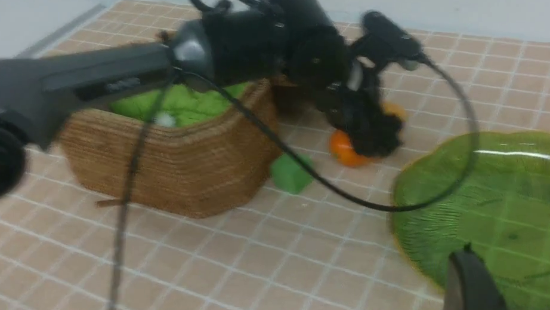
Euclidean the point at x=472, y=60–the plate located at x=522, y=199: 11 inches
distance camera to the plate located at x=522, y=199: 23 inches
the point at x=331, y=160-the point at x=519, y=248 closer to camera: The point at x=519, y=248
